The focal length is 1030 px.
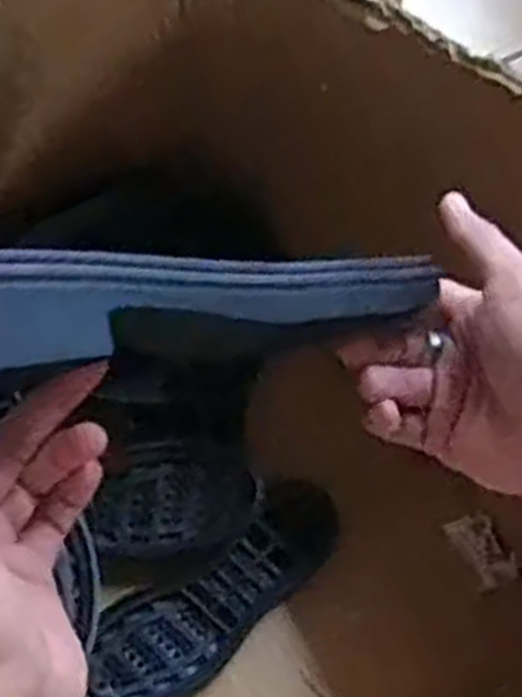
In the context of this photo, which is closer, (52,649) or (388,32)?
(52,649)

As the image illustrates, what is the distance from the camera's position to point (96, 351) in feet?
1.054

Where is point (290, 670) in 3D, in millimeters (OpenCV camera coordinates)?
(24, 246, 764)

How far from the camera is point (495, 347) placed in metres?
0.410

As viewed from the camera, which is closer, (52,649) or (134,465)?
(52,649)

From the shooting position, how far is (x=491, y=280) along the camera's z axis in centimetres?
41.6

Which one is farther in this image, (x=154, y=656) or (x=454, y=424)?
(x=154, y=656)

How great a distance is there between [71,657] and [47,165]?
0.509 metres

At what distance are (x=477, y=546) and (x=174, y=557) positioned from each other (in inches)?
9.52

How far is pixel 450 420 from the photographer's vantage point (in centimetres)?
43.7

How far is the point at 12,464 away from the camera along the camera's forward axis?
0.352 m

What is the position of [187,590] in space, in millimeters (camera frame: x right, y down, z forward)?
(-56, 185, 770)

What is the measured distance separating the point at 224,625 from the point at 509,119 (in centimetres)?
40.0

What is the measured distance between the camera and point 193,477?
0.781 meters

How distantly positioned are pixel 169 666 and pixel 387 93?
422 mm

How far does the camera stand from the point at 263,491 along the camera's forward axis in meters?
0.777

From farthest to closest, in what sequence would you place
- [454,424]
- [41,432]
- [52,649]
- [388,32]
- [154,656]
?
[154,656], [388,32], [454,424], [41,432], [52,649]

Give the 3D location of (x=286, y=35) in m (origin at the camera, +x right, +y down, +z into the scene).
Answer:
(0.013, -0.178, 0.643)

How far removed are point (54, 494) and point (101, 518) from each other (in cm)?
42.8

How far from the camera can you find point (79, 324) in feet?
1.059

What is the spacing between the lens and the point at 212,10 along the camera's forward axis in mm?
658

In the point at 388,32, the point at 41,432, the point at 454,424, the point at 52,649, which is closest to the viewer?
the point at 52,649

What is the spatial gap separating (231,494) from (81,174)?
0.258 meters
